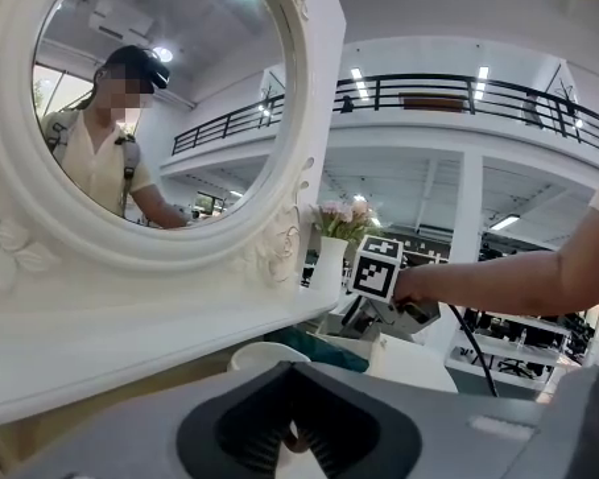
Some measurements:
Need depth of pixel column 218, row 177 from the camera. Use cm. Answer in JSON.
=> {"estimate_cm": 441.2}
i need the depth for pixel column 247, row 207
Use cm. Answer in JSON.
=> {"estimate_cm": 34.8}
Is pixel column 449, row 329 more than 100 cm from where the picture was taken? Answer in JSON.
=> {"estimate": true}
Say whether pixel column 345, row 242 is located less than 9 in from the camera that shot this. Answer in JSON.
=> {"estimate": false}
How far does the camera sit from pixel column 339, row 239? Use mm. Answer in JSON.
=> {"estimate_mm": 535}
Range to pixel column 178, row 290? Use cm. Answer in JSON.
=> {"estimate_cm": 23.8}
